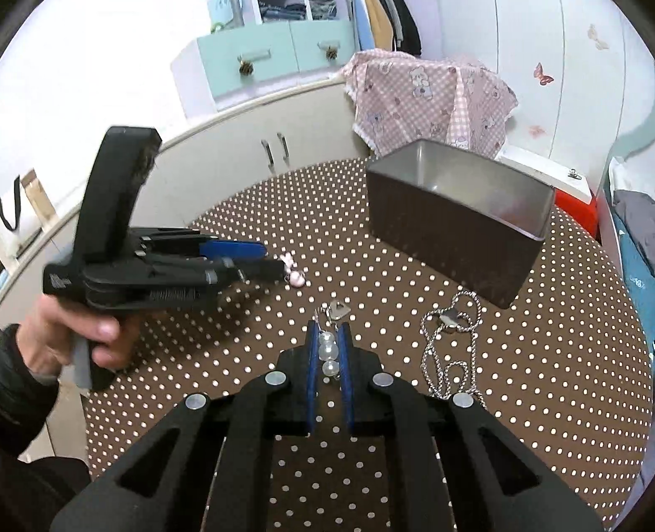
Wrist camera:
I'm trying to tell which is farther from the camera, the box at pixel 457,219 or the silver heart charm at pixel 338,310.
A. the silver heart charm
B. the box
A. the silver heart charm
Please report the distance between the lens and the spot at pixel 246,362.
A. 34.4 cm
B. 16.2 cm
B. 16.2 cm
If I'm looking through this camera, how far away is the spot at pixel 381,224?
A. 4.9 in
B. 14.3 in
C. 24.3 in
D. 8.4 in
D. 8.4 in
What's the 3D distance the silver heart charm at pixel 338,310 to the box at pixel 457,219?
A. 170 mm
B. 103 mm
B. 103 mm
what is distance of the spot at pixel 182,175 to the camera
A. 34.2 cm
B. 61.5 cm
B. 61.5 cm
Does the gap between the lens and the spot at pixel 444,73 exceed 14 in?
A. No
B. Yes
B. Yes
